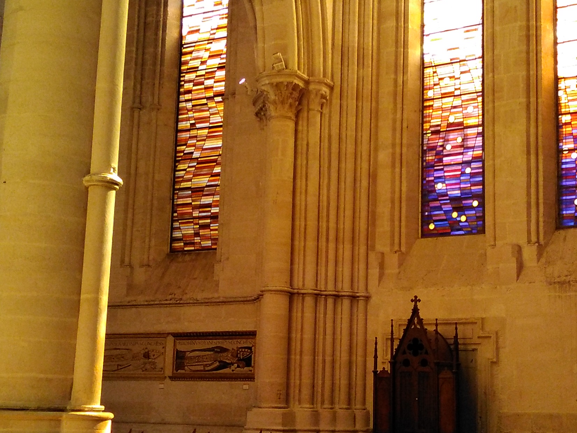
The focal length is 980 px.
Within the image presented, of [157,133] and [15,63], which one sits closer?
[15,63]

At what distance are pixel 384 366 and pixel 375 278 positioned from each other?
1343mm

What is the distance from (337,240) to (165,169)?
4.24 meters

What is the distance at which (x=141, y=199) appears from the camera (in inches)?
686

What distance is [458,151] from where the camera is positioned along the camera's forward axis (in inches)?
587

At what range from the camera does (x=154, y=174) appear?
17.5m

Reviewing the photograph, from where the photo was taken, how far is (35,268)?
30.0ft

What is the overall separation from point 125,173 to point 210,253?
2.32 meters

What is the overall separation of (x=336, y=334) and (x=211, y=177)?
419 centimetres

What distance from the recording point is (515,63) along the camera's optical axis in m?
14.1

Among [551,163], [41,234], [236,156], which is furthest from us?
[236,156]

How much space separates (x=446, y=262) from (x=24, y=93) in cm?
707

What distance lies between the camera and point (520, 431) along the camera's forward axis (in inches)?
514

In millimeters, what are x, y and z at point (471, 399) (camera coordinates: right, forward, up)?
(2573, 13563, -2563)

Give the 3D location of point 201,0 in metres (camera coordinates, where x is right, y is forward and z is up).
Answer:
(-1.57, 18.04, 3.94)

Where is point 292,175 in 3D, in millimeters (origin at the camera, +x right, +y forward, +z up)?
(60, 14824, 620)

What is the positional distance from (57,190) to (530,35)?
7.82m

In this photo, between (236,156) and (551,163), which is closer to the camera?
(551,163)

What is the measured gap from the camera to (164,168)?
57.6ft

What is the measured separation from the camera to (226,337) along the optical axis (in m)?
15.6

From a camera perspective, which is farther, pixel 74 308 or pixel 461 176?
pixel 461 176

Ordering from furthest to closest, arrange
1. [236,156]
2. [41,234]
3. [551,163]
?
1. [236,156]
2. [551,163]
3. [41,234]

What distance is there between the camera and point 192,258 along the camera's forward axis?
16931mm
